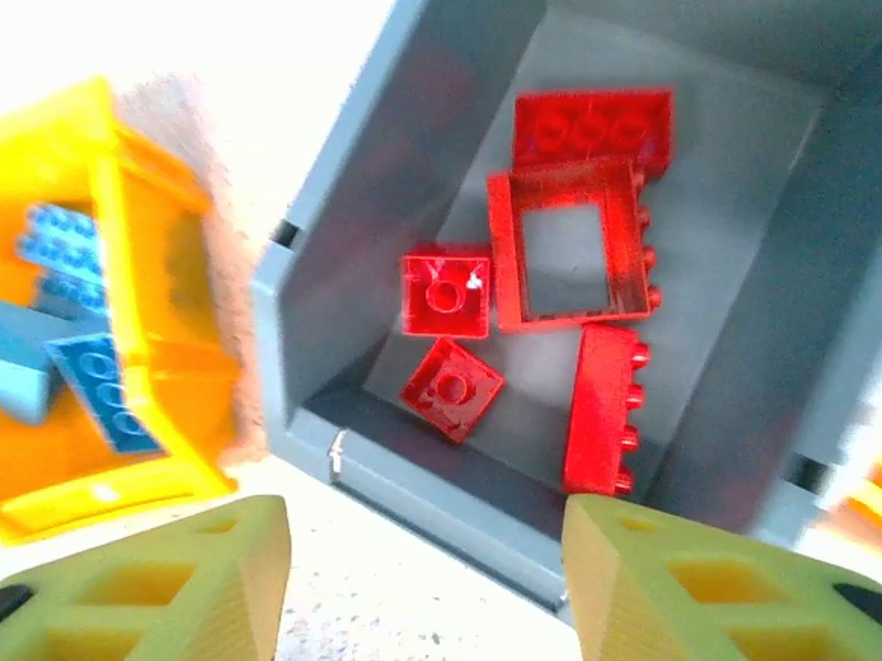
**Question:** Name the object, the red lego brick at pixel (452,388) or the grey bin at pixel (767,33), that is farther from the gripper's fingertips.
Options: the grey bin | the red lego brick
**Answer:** the grey bin

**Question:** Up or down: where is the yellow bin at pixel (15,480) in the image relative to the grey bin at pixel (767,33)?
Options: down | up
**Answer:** down

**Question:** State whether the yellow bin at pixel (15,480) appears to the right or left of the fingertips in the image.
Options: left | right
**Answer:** left

